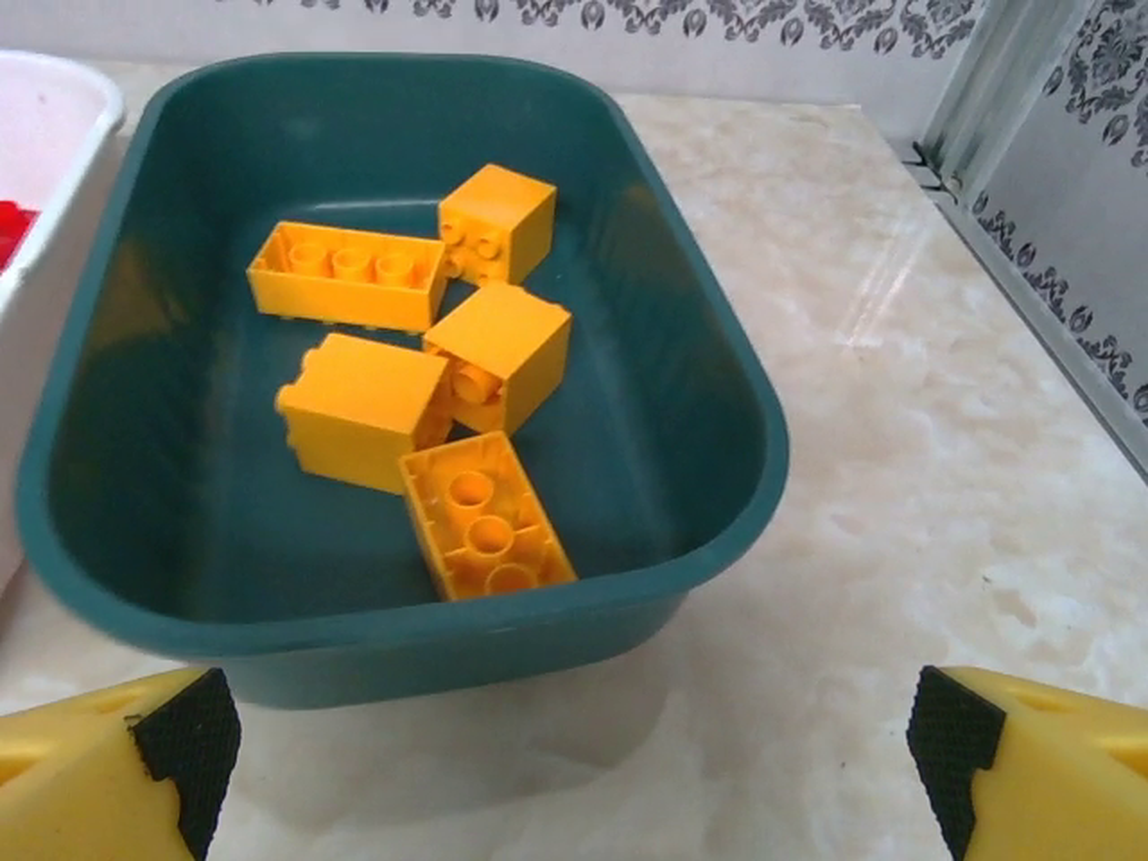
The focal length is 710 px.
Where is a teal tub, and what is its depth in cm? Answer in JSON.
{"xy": [709, 424], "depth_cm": 19.6}
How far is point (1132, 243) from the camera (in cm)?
35.6
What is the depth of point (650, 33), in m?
0.406
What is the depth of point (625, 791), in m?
0.172
